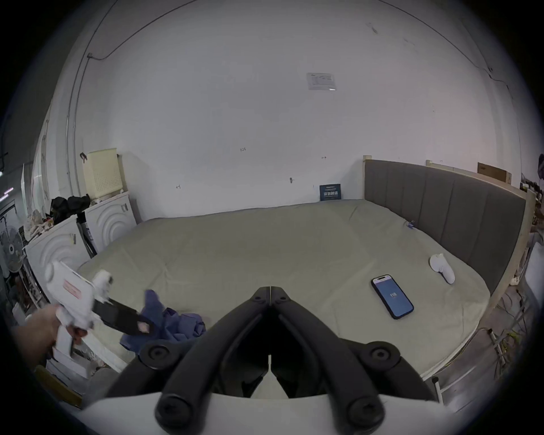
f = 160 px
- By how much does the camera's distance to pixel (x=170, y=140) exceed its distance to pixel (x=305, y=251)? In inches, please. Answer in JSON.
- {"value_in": 20.8}
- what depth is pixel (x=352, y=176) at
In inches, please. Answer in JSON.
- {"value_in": 46.8}
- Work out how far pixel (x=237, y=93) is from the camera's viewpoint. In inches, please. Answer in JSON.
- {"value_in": 38.9}
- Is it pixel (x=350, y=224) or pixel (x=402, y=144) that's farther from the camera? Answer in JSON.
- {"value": "pixel (x=402, y=144)"}
